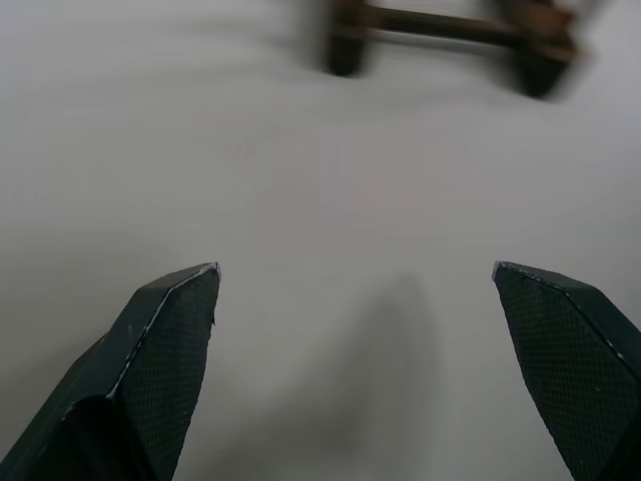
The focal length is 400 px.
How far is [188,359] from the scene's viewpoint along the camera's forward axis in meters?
0.079

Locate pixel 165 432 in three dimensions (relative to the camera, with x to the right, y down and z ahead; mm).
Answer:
(-27, 33, 68)

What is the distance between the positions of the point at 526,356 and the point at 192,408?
2.90 inches

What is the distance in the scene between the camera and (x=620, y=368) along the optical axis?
0.061m

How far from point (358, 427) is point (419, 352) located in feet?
0.097

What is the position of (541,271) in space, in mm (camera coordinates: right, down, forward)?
(50, 6, 90)

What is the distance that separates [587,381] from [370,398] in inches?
2.42

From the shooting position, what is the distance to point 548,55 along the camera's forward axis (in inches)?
7.14

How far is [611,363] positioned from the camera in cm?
6.2

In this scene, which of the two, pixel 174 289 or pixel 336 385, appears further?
pixel 336 385

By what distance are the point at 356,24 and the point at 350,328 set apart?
12.6 centimetres

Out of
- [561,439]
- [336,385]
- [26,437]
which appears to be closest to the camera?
[26,437]

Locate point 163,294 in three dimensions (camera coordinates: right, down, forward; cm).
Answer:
(-2.9, 0.9, 7.2)

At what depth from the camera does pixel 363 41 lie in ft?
0.551

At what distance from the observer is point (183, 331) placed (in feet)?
0.255

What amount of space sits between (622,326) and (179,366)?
78 millimetres

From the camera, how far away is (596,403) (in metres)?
0.065

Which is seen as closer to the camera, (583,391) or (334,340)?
(583,391)

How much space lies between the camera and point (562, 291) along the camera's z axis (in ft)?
0.247

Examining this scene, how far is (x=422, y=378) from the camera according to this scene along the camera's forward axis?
118 millimetres

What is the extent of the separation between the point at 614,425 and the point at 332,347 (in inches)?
2.93

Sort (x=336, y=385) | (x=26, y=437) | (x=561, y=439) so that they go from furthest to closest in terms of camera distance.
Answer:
(x=336, y=385) → (x=561, y=439) → (x=26, y=437)
